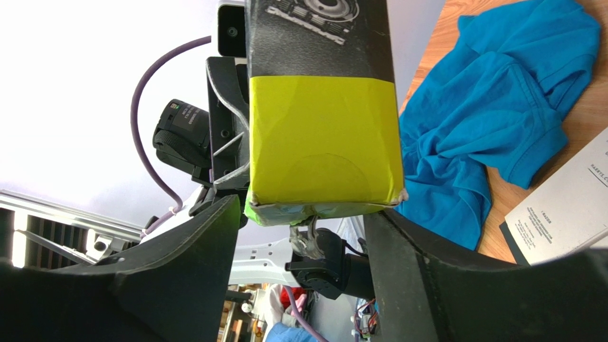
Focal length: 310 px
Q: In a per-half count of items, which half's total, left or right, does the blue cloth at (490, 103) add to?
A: right
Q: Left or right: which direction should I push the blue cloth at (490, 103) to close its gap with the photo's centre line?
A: left
